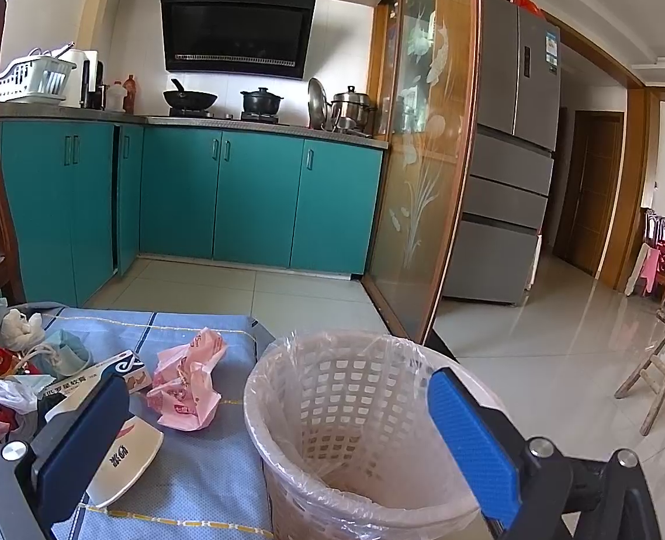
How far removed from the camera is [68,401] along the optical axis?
0.721ft

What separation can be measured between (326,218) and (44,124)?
1432 mm

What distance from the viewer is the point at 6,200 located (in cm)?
38.1

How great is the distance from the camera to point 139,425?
0.829ft

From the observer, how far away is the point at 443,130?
4.016 feet

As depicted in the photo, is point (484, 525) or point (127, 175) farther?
point (127, 175)

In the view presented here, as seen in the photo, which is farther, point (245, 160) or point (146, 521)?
point (245, 160)

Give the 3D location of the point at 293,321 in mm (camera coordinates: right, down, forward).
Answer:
(-166, 220, 1512)

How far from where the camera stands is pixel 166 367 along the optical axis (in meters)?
0.353

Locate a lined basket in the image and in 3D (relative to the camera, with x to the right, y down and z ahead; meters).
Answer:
(343,436), at (0.021, 0.228, 0.460)

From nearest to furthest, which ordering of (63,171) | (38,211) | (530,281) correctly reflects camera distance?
(38,211) < (63,171) < (530,281)

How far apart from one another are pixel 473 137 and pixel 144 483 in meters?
1.177

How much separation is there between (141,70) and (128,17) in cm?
45.6

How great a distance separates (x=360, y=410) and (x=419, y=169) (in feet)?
3.987

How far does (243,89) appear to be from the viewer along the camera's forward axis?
202.4cm

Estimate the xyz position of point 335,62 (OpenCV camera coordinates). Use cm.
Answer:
(5.9, -137.3, 210.7)

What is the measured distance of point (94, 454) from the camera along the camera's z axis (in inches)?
2.77

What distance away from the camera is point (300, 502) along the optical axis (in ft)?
0.803
